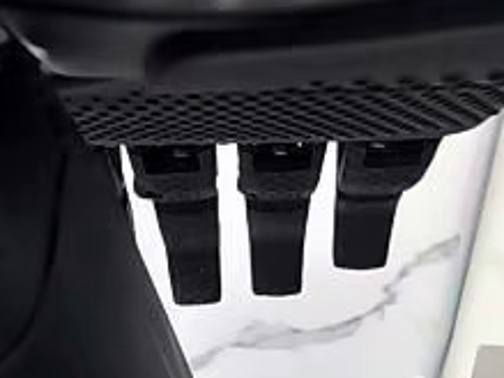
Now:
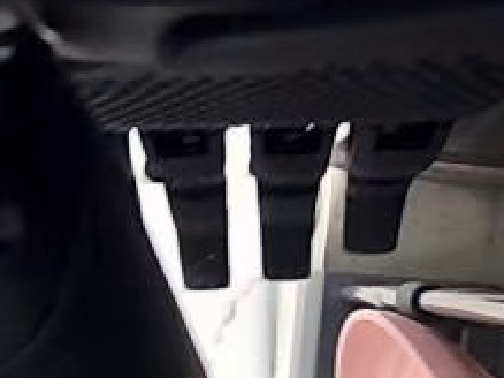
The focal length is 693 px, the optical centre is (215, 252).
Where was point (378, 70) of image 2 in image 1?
on the gripper
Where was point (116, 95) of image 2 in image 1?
on the gripper
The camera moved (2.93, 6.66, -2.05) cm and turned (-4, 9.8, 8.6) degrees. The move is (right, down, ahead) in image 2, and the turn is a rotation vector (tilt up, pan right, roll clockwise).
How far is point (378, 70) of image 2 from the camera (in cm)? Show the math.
Same point in image 1: it moves with the camera, so can't triangulate
Depth by eye: about 6.9 cm
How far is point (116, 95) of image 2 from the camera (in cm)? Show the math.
Same point in image 1: it moves with the camera, so can't triangulate
Depth by eye: about 7.5 cm
